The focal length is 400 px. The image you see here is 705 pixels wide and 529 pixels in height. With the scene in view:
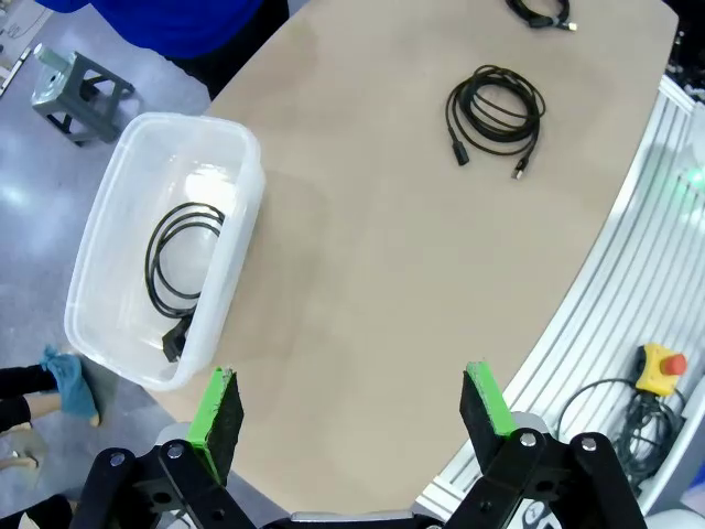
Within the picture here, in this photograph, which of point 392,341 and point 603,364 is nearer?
point 392,341

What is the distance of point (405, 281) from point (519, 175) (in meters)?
0.22

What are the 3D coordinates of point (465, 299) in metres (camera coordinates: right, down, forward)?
(0.147, 0.036, 0.501)

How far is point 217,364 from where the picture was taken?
20.68 inches

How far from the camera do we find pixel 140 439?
1.44 meters

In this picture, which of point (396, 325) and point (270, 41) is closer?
point (396, 325)

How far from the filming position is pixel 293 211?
542 mm

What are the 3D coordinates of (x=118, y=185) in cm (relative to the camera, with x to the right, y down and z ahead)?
(-31.8, -11.7, 47.3)

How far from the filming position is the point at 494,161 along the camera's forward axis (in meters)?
0.52

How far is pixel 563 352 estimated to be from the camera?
60.9 centimetres

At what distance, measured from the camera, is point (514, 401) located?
1.989 feet

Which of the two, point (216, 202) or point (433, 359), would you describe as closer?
point (433, 359)

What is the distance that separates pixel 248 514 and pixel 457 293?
1332 millimetres

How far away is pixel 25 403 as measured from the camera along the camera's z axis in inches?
43.31

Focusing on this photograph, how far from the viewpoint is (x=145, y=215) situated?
21.45 inches

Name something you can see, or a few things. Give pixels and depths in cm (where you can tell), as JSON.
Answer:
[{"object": "clear plastic box", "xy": [248, 144]}, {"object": "boxed coil", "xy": [152, 266], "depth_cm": 52.7}]

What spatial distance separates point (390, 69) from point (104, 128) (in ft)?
5.25

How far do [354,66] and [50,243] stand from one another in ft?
6.14
